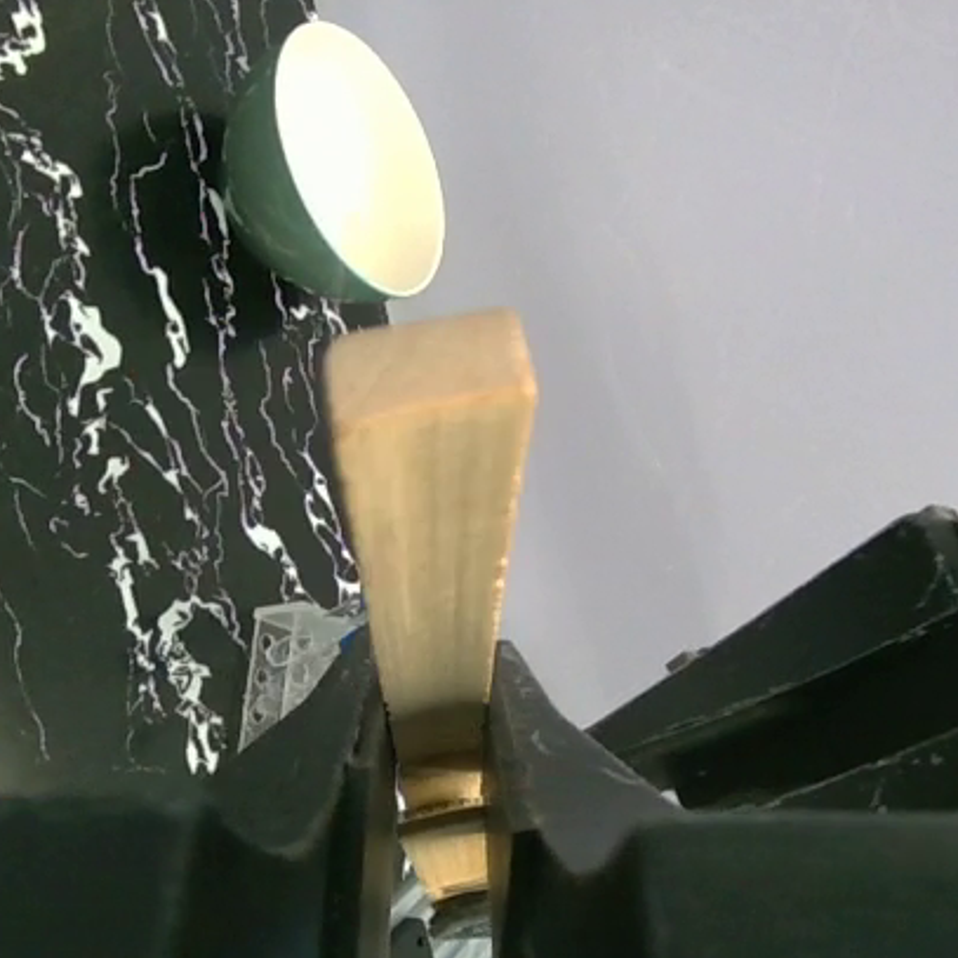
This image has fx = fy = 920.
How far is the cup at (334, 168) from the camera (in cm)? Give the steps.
Real size ~ 15.3 cm
Opposite edges: (334, 24), (334, 297)
Size in the image = 297 - 24 = 273 px
Distance from the camera = focal length * real size / size in the image = 920 * 15.3 / 273 = 51.6 cm
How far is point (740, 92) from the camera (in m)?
0.581
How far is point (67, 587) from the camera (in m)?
0.405
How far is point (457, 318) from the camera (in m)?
0.070
